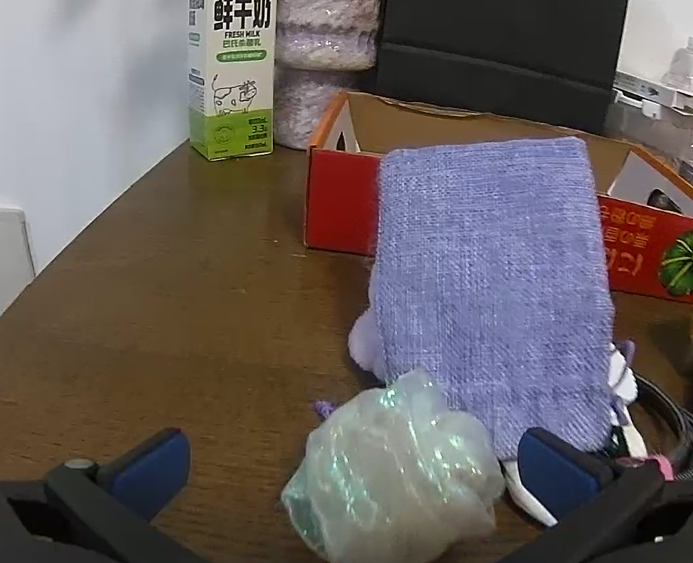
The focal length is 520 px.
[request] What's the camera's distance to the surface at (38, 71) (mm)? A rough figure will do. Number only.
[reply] 613
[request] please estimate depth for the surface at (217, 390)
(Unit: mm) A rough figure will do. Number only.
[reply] 226
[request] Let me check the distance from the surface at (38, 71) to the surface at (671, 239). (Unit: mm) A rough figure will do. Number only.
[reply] 795
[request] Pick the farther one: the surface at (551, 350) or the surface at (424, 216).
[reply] surface at (424, 216)
